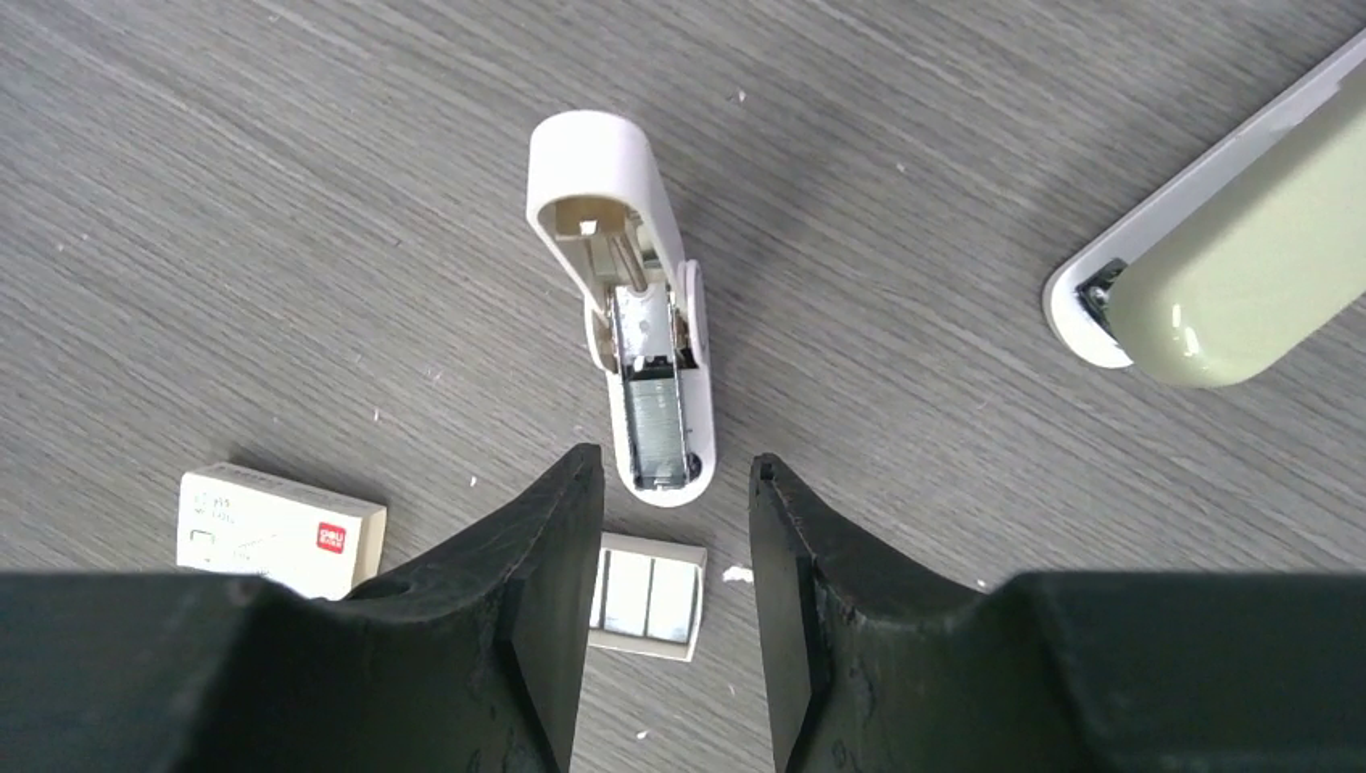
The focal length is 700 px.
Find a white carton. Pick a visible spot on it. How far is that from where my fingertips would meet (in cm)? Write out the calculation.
Where the fingertips would meet: pixel (672, 468), depth ≈ 14.9 cm
White carton: pixel (282, 529), depth ≈ 19.9 cm
Forward = object depth - fingertip depth = 19.9 - 14.9 = 5.0 cm
Right of the fingertips ≈ -11.3 cm
Down from the fingertips ≈ 2.3 cm
Distance = √(forward² + right² + down²) = √(5.0² + (-11.3)² + 2.3²) = 12.6 cm
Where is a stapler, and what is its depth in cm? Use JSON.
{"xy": [1223, 258], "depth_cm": 12.8}
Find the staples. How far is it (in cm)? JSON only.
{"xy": [648, 595], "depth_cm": 19.9}
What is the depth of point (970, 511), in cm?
19.2
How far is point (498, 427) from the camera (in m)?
0.203
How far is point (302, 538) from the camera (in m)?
0.198
